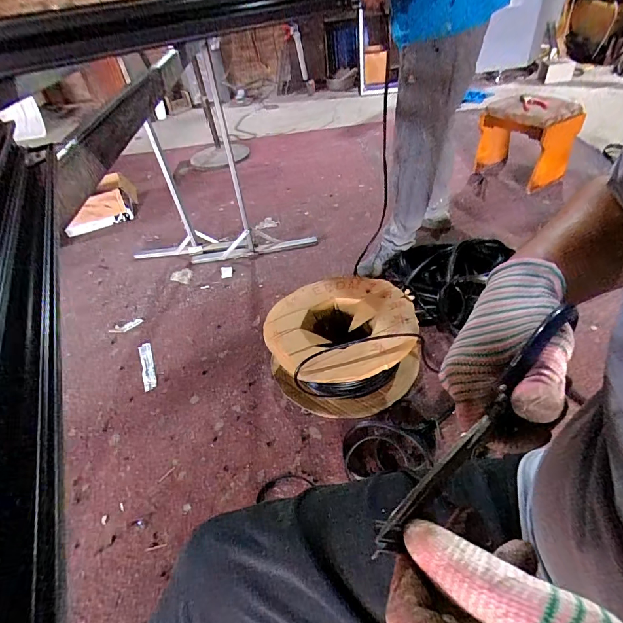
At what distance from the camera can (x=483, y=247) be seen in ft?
4.890

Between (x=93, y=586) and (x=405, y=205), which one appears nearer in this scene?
(x=93, y=586)

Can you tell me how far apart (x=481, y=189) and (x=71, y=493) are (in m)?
2.319

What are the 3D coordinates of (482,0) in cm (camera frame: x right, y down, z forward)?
(47.0, -85.5, 103.2)

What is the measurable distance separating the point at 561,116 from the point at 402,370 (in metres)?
1.573

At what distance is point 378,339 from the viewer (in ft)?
3.409

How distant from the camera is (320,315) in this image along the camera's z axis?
4.090 feet

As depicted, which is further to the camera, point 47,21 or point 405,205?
point 405,205

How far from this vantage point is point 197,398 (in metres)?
1.214

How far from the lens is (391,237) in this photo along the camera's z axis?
1561 mm

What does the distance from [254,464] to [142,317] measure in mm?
873

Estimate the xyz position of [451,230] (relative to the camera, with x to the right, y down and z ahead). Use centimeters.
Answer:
(69.0, -40.3, 185.6)

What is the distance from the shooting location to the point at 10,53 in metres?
0.861

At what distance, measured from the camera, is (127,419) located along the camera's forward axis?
117.9 cm

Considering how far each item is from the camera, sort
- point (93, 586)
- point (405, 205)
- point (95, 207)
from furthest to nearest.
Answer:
1. point (95, 207)
2. point (405, 205)
3. point (93, 586)

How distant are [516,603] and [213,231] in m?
2.282

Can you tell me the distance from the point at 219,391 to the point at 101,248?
1.378 m

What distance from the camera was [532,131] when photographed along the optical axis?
1772 millimetres

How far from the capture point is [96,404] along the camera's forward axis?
124.7cm

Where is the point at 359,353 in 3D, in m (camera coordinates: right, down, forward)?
(0.132, 0.116, 1.032)

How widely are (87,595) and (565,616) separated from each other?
105.4 centimetres

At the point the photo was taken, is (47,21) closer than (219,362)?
Yes

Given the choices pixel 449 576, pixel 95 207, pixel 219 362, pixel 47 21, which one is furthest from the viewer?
pixel 95 207
